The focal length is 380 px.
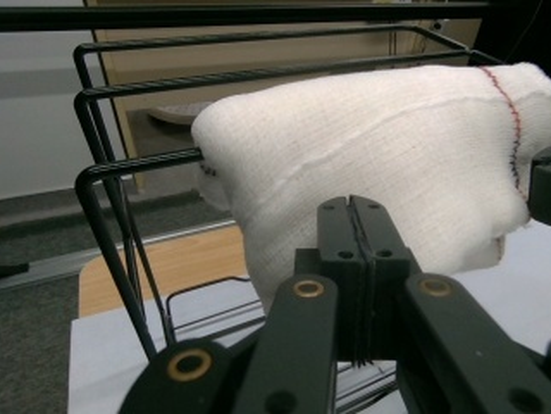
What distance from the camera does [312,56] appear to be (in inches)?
55.76

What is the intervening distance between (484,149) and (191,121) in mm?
1730

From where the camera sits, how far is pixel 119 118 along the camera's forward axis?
1.282 m

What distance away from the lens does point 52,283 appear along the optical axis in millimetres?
1166

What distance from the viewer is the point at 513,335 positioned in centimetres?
36.0

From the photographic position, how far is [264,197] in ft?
0.352

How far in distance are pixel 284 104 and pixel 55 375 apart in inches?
42.84

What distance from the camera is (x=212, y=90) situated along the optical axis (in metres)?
1.370

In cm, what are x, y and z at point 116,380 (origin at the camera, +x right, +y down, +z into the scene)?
(-13.1, 14.4, 32.1)

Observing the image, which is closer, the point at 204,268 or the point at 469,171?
the point at 469,171

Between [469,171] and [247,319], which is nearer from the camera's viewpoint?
[469,171]

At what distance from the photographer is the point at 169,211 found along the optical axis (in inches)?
55.32

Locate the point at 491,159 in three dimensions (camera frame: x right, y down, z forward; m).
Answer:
(0.078, -0.017, 0.128)

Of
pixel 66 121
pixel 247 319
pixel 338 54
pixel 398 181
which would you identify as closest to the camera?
pixel 398 181

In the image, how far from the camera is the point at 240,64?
1348mm

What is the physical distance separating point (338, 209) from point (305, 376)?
51 mm

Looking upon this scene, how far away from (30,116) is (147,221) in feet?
1.522

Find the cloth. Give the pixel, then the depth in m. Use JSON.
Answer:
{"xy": [374, 164], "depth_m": 0.118}
